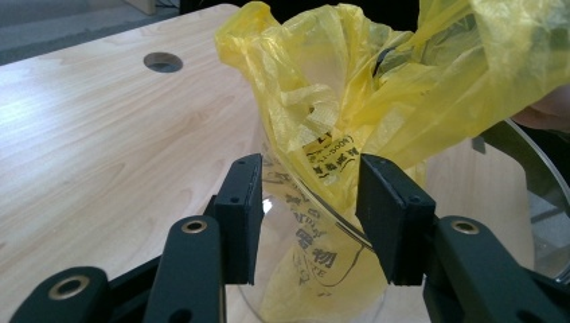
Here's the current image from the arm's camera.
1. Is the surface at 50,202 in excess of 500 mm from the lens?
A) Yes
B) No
B)
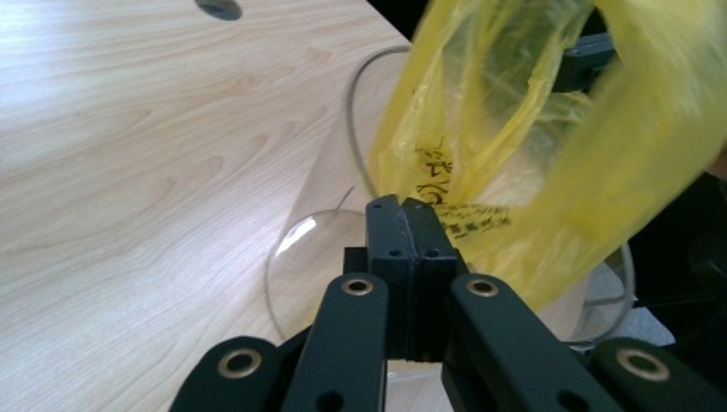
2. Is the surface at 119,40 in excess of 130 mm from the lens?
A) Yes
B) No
A)
